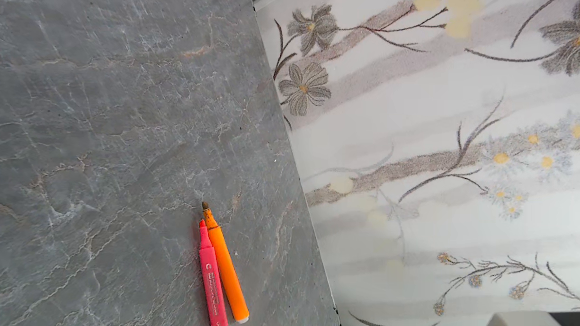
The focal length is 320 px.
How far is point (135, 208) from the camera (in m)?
0.250
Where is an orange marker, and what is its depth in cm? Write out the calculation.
Pixel: (224, 262)
Opposite edges: (204, 202), (243, 322)
Apparent size = sqrt((243 - 204)^2 + (322 - 202)^2) = 126 px
True size ≈ 12.0 cm
Distance = focal length * true size / apparent size = 320 * 12.0 / 126 = 30.5 cm
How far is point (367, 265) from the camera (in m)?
0.668
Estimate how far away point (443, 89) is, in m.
0.553
